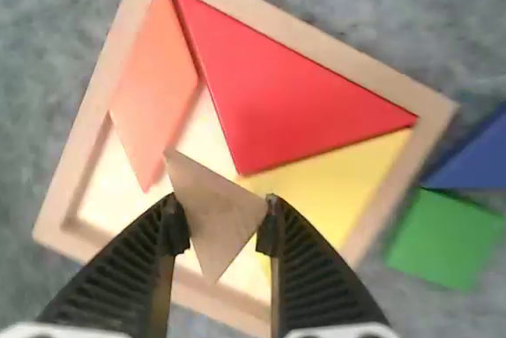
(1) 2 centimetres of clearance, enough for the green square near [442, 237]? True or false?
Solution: false
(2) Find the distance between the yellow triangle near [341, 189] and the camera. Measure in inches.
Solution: 6.0 inches
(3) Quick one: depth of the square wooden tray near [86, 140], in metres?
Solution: 0.152 metres
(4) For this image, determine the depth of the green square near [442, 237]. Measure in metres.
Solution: 0.157 metres
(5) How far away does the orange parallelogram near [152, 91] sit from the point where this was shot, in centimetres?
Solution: 14.5 centimetres
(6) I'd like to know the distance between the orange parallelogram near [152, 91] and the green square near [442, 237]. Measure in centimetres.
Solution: 12.5 centimetres
